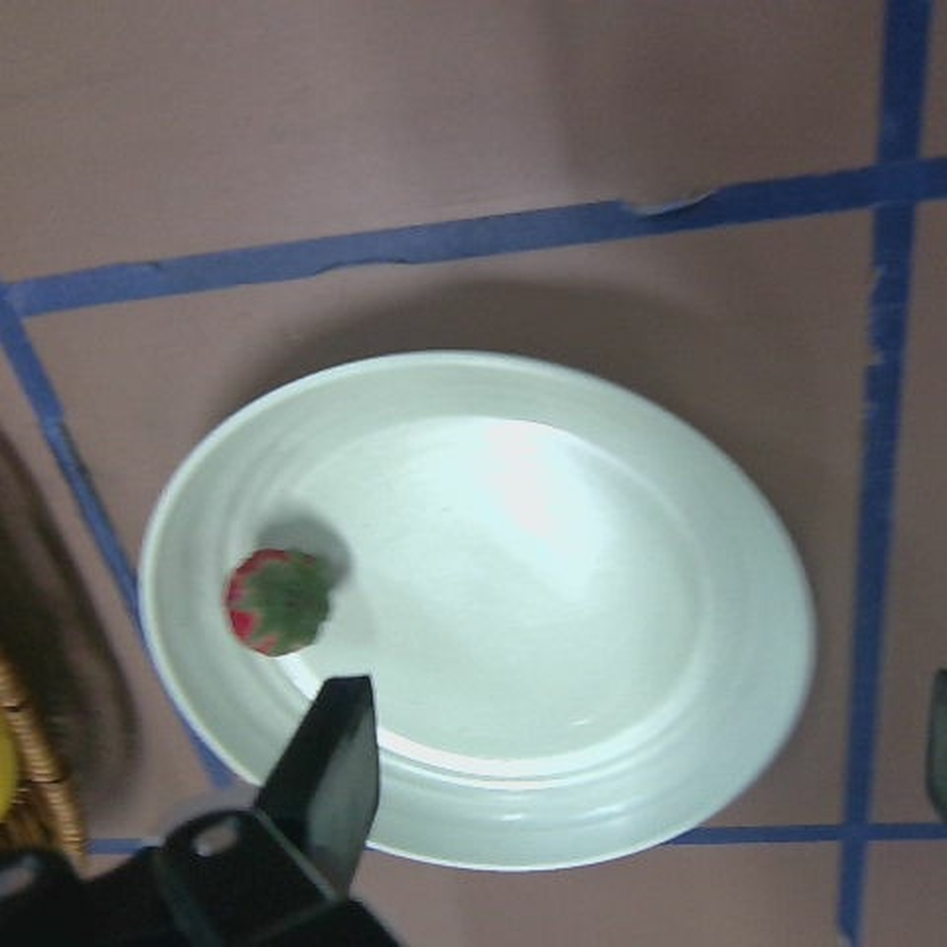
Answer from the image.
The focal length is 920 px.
The pale green plate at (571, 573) right of the gripper? Yes or no?
Answer:
No
The basket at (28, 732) right of the gripper? Yes or no?
Answer:
No
How deep is the pale green plate relative to the fingertips, in the gripper's pointing direction? A rough figure will do.
Answer:
12 cm
What's the approach distance from the fingertips to the basket? A rough figure will do.
Answer:
11 cm
